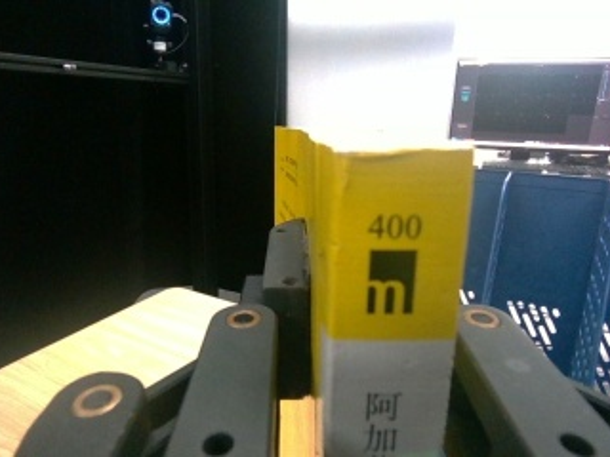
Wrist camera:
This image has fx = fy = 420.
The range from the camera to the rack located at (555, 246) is 0.4 m.
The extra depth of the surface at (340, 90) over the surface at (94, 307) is 0.4 m.
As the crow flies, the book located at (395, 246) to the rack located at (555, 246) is 0.4 m.
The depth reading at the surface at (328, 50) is 1.9 m.
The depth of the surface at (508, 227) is 0.4 m.
